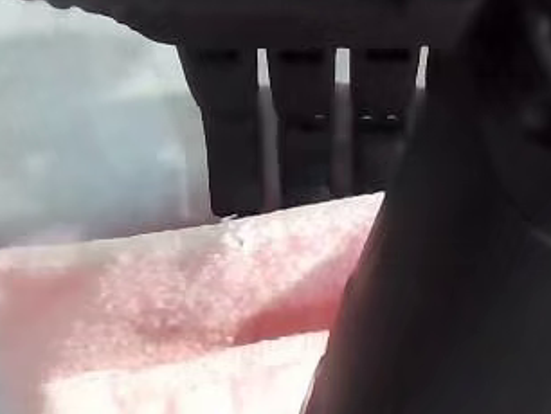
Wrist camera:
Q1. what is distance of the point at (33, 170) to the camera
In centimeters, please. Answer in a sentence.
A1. The distance between the lens and the point at (33, 170) is 20.5 centimetres.

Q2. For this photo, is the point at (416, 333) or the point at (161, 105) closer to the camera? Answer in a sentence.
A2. Between the point at (416, 333) and the point at (161, 105), the one that comes first in depth is the point at (416, 333).

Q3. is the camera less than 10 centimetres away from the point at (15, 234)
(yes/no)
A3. No

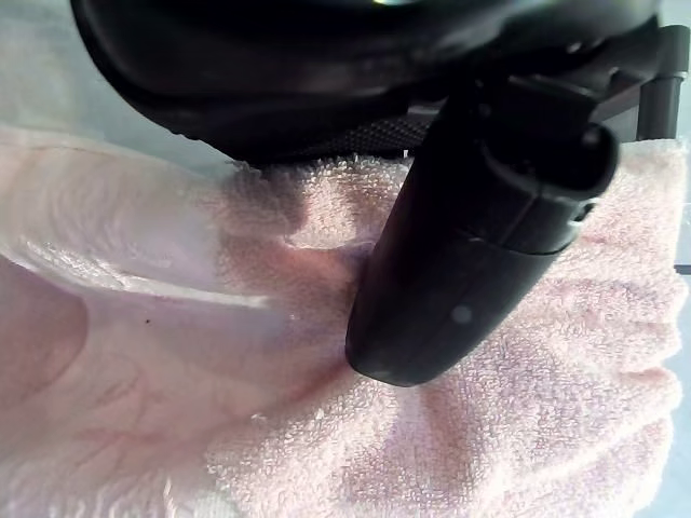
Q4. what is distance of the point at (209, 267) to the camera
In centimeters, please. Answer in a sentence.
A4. The distance between the lens and the point at (209, 267) is 10.5 centimetres.

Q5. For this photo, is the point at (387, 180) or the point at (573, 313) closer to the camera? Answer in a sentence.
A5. Between the point at (387, 180) and the point at (573, 313), the one that comes first in depth is the point at (387, 180).

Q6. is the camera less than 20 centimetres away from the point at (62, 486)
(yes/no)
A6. Yes

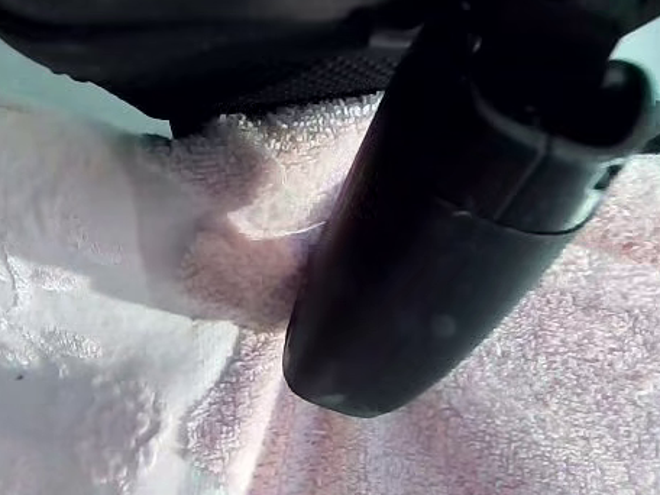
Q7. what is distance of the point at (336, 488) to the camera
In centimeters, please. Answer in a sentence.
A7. The distance between the lens and the point at (336, 488) is 10.8 centimetres.

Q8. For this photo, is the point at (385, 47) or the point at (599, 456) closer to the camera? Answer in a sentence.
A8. Between the point at (385, 47) and the point at (599, 456), the one that comes first in depth is the point at (385, 47).

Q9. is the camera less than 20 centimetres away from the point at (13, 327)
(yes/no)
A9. Yes

